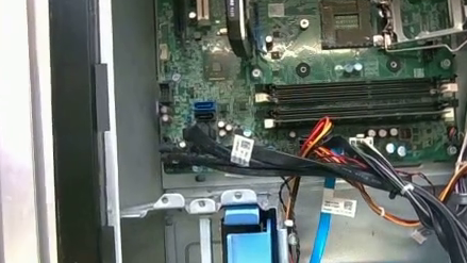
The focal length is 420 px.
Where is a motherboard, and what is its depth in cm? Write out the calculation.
Position in the image: (305, 9)
Endpoints: (157, 30), (466, 30)
Size in the image = 466 - 157 = 309 px
True size ~ 24.7 cm
Distance = focal length * true size / size in the image = 420 * 24.7 / 309 = 33.6 cm
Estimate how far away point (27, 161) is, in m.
0.366
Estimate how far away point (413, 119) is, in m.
0.345
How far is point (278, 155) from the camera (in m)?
0.272
